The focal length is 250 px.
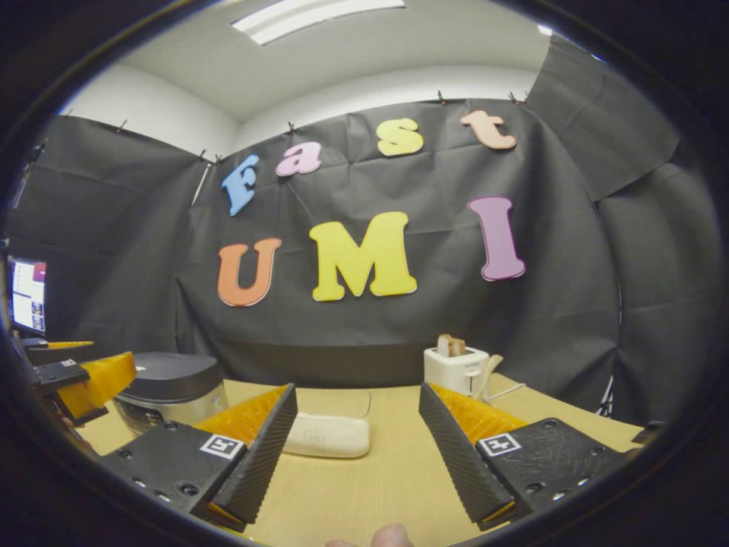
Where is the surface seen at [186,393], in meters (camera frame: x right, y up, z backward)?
(-0.298, -0.220, -0.288)

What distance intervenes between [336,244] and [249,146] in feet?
3.265

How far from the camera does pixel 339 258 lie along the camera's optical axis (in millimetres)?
843

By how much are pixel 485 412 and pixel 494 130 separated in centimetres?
113.9

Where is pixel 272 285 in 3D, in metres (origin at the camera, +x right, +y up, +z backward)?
(-0.340, -0.044, -0.889)

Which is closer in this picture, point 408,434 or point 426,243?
point 408,434

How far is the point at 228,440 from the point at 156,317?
1.246m

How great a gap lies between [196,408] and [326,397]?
1.512 feet

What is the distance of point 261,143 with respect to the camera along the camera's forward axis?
45.21 inches

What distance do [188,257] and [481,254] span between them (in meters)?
1.272

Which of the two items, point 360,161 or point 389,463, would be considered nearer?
point 389,463

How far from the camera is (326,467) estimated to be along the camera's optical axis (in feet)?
0.997

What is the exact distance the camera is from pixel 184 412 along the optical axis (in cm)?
27.0

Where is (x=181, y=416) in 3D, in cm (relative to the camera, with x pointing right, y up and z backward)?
(-30.6, -26.3, -26.2)

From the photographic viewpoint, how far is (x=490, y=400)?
20.96 inches

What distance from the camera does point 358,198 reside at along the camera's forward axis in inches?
34.91

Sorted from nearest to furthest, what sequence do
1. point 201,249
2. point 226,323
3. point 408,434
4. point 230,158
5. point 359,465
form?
point 359,465, point 408,434, point 226,323, point 201,249, point 230,158

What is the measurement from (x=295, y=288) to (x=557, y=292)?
912 mm

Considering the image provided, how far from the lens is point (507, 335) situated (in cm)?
69.4

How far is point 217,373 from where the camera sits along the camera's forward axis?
15.70 inches

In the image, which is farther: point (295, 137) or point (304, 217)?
point (295, 137)

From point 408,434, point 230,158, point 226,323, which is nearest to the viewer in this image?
point 408,434

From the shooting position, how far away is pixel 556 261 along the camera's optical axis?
657 millimetres
